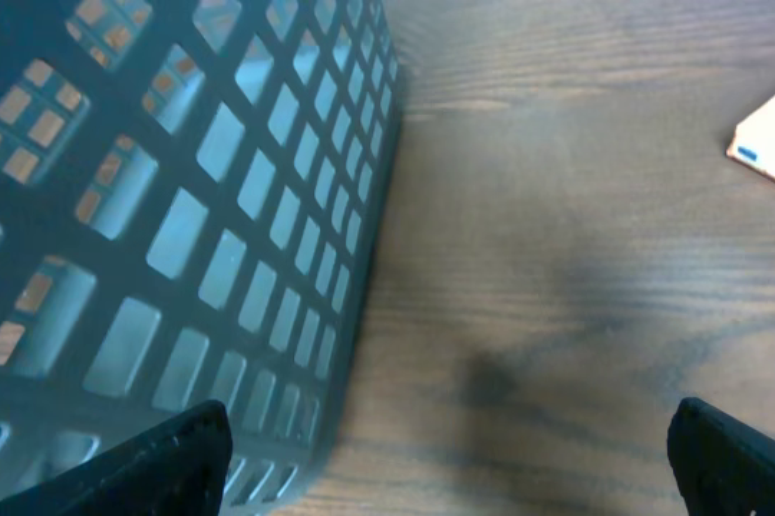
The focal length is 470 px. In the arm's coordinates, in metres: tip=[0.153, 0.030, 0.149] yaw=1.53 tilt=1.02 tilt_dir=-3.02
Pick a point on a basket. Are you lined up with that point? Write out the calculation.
Basket: pixel (193, 123)
Where the gripper would land if it went straight down: (524, 490)
Gap right in the image ~ -0.073 m
Gap up in the image ~ 0.084 m
Image right, in the arm's axes = (cos(yaw), sin(yaw)) = (cos(1.53), sin(1.53)) = (0.041, 0.999)
Image up, in the arm's axes = (-sin(yaw), cos(yaw)) = (-0.999, 0.041)
Move = gap right * image right + gap up * image up = -0.073 * (0.041, 0.999) + 0.084 * (-0.999, 0.041) = (-0.087, -0.069) m
New position = tip + move = (0.153, 0.030) + (-0.087, -0.069) = (0.066, -0.039) m
Length of the move = sqrt((-0.087)**2 + (-0.069)**2) = 0.111 m
Lined up (within 0.02 m)? 0.111 >= 0.02, so no
